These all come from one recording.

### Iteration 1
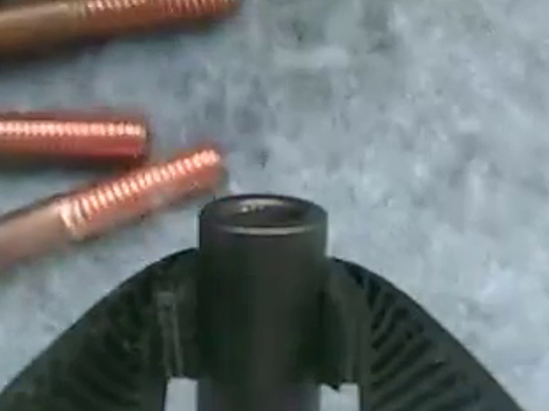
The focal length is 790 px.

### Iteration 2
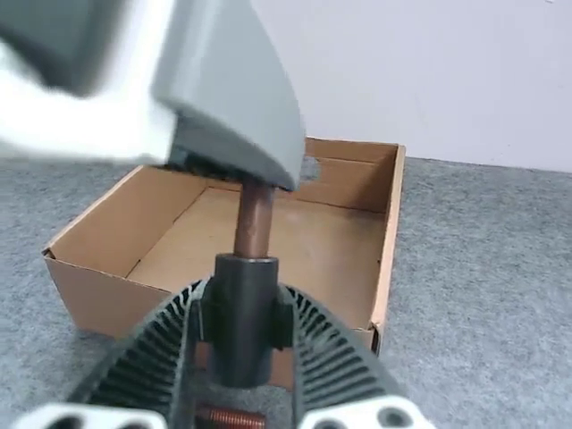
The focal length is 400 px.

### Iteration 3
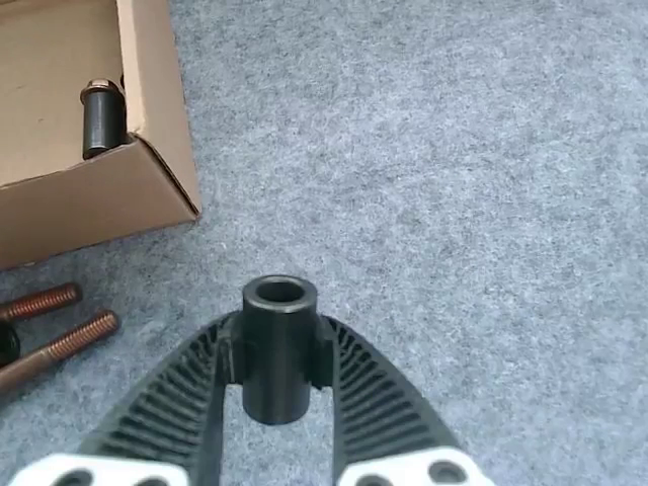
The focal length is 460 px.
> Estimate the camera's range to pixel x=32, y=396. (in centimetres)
18.0 centimetres
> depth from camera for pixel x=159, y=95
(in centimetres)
18.1 centimetres
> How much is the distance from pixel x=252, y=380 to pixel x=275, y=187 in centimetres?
11.0 centimetres
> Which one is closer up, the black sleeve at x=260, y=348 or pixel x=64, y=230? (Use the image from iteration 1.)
the black sleeve at x=260, y=348
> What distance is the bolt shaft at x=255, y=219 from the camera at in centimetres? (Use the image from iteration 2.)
11.7 centimetres
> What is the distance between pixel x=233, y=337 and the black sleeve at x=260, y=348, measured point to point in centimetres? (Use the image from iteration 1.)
0.4 centimetres
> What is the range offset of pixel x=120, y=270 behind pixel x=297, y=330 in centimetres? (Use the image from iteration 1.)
4.7 centimetres
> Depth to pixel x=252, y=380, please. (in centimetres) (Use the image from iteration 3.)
11.6 centimetres
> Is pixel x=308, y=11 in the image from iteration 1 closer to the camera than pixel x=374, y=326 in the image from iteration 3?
yes
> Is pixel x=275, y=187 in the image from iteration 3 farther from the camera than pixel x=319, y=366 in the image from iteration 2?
yes
